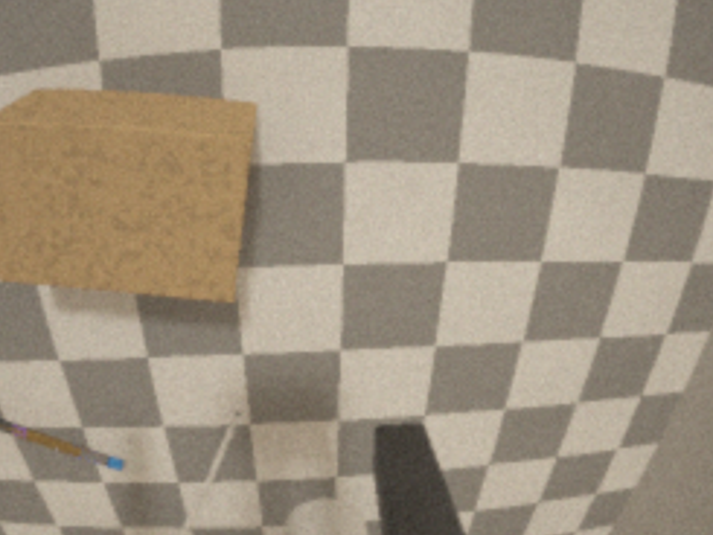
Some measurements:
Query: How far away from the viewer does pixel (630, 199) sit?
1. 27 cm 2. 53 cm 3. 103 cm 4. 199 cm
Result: 1
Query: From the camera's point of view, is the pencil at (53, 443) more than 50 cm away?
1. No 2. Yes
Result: 1
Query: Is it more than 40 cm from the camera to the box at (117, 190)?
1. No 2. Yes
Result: 1
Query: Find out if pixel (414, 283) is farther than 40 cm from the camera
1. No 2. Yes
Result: 1
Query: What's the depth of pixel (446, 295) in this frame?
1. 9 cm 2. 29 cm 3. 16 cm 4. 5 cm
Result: 2
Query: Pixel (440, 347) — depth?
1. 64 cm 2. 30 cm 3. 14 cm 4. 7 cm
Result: 2
